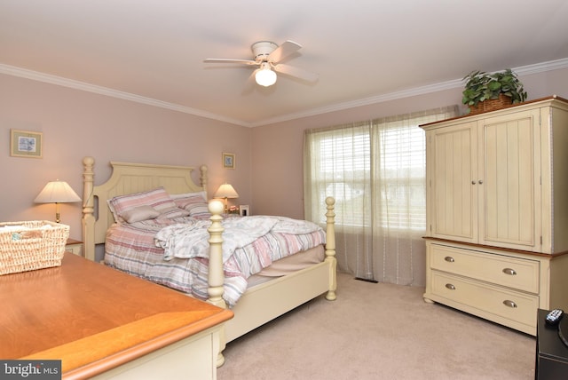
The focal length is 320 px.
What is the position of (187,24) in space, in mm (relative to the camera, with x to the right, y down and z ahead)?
(-694, -1192, 2277)

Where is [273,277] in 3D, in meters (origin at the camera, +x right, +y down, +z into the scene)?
(-0.08, 0.73, 2.63)

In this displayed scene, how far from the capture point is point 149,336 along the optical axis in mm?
651

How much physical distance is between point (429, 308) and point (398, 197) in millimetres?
1320

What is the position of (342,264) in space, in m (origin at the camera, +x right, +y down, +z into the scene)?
(0.81, 1.03, 4.38)

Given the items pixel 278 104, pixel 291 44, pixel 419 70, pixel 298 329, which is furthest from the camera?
pixel 278 104

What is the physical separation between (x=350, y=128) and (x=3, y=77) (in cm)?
376

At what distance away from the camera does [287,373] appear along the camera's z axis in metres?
2.02

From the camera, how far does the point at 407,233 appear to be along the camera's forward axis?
378cm

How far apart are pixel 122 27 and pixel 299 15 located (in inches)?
50.6

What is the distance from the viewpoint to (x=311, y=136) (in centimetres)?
464

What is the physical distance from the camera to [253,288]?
7.87 ft

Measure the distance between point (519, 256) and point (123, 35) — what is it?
352 cm

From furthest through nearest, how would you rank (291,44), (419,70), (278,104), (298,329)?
(278,104), (419,70), (298,329), (291,44)

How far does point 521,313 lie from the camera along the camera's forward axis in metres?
2.46

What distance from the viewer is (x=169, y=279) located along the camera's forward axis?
240 centimetres

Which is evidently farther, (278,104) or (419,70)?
(278,104)

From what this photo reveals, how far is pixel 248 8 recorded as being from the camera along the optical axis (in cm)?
208

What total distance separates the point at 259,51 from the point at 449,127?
6.17 ft

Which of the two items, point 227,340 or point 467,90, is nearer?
point 227,340

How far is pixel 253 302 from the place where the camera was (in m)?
2.39

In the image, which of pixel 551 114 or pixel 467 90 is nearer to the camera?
pixel 551 114

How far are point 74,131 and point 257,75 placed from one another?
2.32 metres
